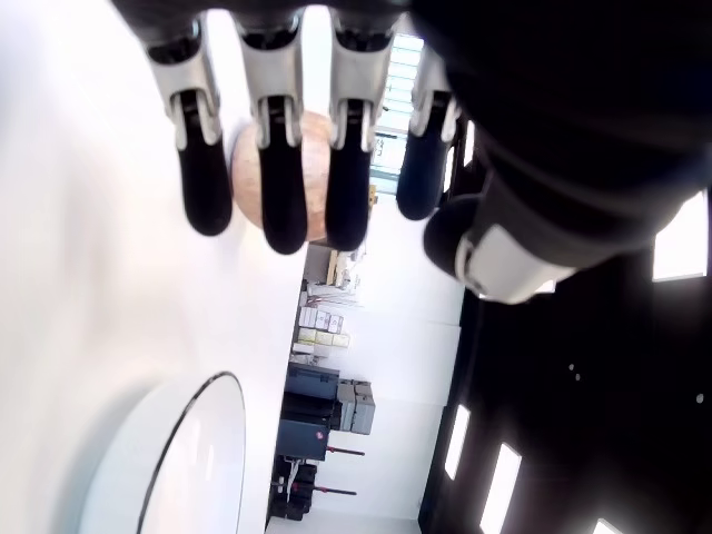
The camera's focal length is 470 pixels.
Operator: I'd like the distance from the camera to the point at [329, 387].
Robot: around 484.4 cm
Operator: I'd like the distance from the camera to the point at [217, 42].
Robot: around 20.5 cm
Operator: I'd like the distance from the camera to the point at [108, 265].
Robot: around 14.6 cm
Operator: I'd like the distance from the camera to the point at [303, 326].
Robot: around 551.9 cm
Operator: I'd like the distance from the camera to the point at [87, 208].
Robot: around 12.6 cm
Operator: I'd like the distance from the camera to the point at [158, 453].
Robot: around 12.2 cm
